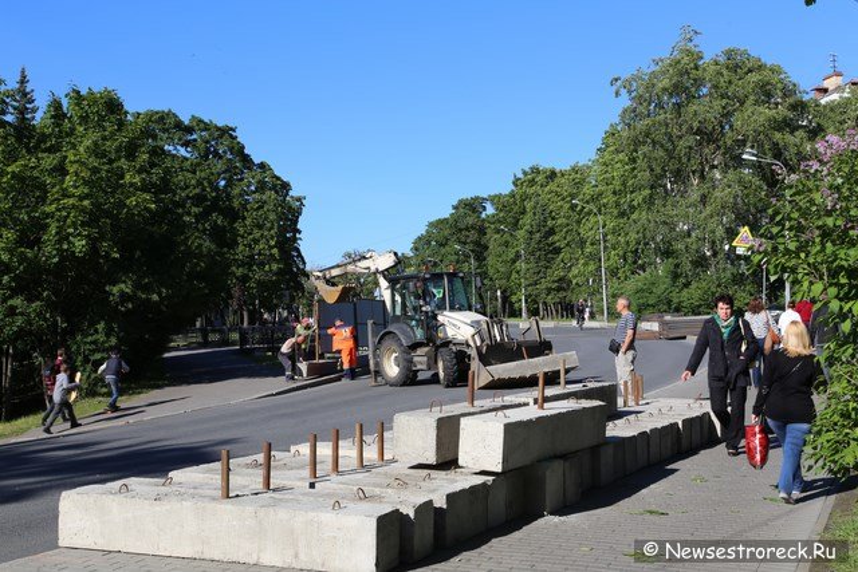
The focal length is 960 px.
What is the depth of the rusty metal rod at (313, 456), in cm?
798.4
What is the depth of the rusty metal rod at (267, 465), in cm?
743.4
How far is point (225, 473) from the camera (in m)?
6.90
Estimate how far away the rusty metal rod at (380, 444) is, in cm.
893.0
